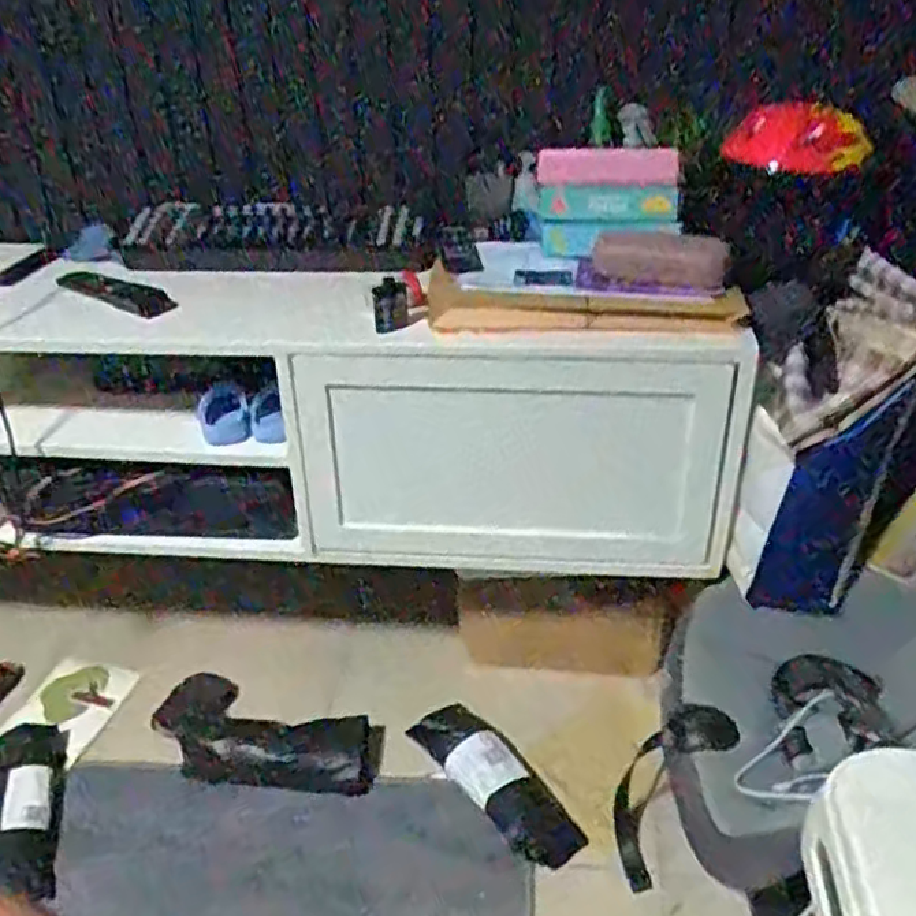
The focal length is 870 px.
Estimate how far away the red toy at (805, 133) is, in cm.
109.9
